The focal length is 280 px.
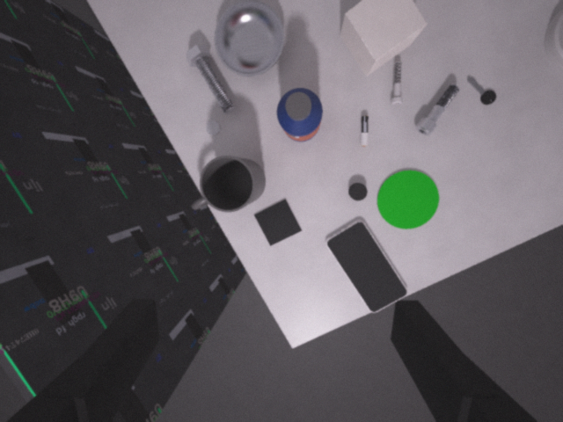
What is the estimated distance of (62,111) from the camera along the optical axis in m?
0.73

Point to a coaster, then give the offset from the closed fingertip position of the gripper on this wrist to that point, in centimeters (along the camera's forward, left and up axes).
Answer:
(407,200), offset (32.7, -20.0, 6.2)

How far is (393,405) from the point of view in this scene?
137.1 cm

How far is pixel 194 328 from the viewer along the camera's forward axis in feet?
2.56

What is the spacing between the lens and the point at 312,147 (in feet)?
1.47

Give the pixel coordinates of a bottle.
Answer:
[300, 113]

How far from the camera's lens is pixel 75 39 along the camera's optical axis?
3.194 ft

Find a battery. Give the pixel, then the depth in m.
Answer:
(364, 131), 0.427 m

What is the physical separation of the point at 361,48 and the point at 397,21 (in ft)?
0.16

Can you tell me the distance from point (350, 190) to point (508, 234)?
0.25 m

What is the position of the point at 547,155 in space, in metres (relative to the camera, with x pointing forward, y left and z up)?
(0.416, -0.394, 0.083)

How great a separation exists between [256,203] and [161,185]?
66.5 cm

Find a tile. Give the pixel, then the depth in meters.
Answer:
(277,222), 0.469 meters

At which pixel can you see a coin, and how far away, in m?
(213, 127), 0.457 m

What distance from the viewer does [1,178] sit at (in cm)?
50.5

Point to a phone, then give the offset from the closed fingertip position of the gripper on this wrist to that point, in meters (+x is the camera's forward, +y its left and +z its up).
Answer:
(366, 266), offset (0.344, -0.141, -0.047)

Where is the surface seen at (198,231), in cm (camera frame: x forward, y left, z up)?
(108.6, 32.1, -8.0)

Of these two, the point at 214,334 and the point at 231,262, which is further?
the point at 214,334

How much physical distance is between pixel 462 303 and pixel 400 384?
48.9 cm

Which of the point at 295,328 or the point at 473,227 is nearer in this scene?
the point at 473,227

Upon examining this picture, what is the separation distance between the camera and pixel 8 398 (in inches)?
62.93

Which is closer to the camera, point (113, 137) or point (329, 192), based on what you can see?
point (329, 192)

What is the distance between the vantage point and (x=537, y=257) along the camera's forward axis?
120.6 cm
